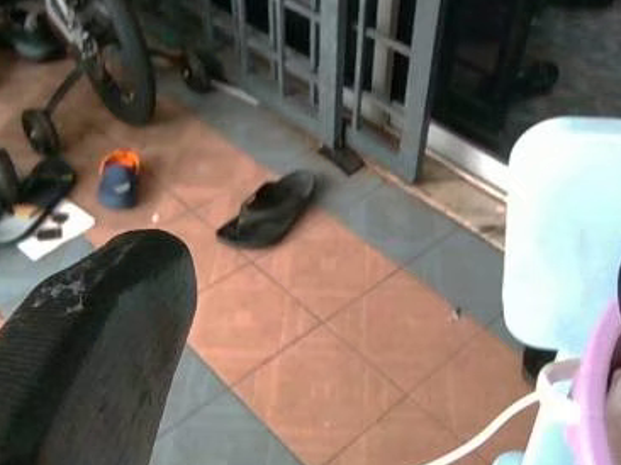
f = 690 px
From the camera, how far is the spot at pixel (136, 114)? A rough figure will do.
Answer:
1.40 metres
Which is nearer to the camera, would you say: the spot at pixel (251, 448) or the spot at pixel (613, 379)?
Answer:
The spot at pixel (613, 379)
How much distance separates the camera from the spot at pixel (413, 309)? A rough figure will do.
Answer:
1.12 metres
Figure out whether the spot at pixel (384, 453) or the spot at pixel (31, 353) is nearer the camera.
Answer:
The spot at pixel (31, 353)
Give an estimate of the distance between the spot at pixel (136, 114) and the spot at pixel (31, 353). A rough figure will do.
Answer:
1.39 metres
